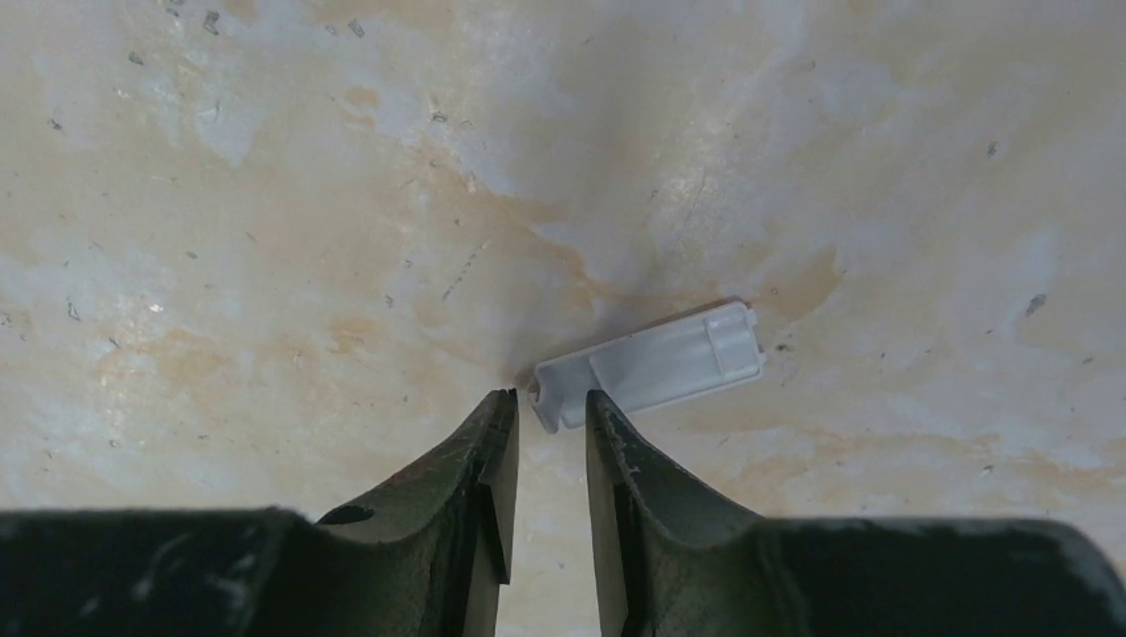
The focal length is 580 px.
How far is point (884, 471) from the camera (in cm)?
16.8
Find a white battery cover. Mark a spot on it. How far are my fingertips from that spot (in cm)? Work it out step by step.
Where the fingertips would meet: at (548, 401), depth ≈ 14.9 cm
White battery cover: at (651, 365), depth ≈ 15.0 cm
Forward = object depth − fingertip depth = 15.0 − 14.9 = 0.1 cm
Right of the fingertips ≈ 2.7 cm
Down from the fingertips ≈ -0.9 cm
Total distance = √(forward² + right² + down²) = √(0.1² + 2.7² + (-0.9)²) = 2.8 cm
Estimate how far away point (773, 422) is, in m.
0.16
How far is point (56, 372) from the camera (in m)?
0.16
